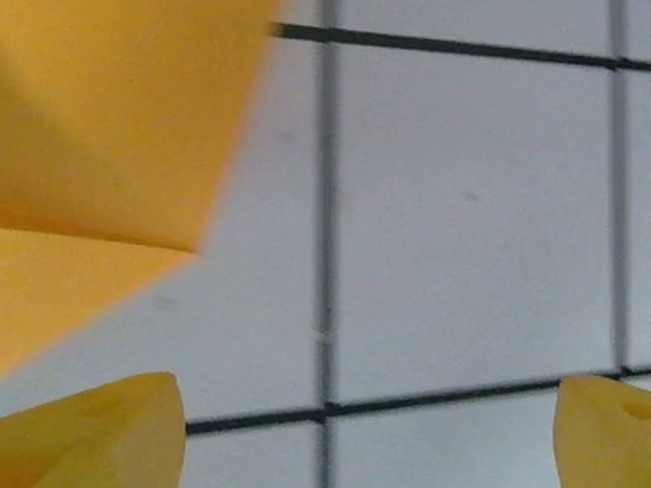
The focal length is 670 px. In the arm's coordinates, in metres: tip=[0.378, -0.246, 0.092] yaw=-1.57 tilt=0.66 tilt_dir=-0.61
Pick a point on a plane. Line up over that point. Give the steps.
Plane: at (5, 39)
Going straight down, the gripper lands at: (231, 318)
Gap right in the picture ≈ -0.052 m
Gap up in the picture ≈ 0.065 m
Picture right, in the arm's axes = (cos(yaw), sin(yaw)) = (cos(-1.57), sin(-1.57)) = (0.001, -1.000)
Picture up, in the arm's axes = (-sin(yaw), cos(yaw)) = (1.000, 0.001)
Move = gap right · picture right + gap up · picture up = -0.052 · (0.001, -1.000) + 0.065 · (1.000, 0.001) = (0.065, 0.052) m
New position = tip + move = (0.378, -0.246) + (0.065, 0.052) = (0.443, -0.194) m
Distance to move = √(0.065² + 0.052²) = 0.083 m
Lined up to begin with (within 0.02 m)? 0.083 ≥ 0.02, so no
